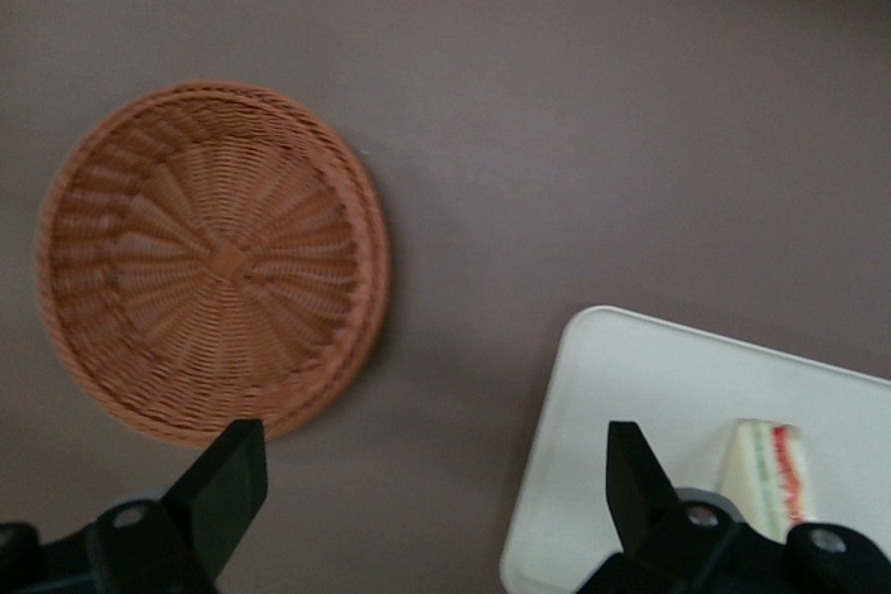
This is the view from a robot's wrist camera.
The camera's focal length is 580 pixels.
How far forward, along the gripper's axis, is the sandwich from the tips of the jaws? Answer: 0.270 m
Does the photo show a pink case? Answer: No
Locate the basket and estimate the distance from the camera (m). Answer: (210,258), 0.508 m
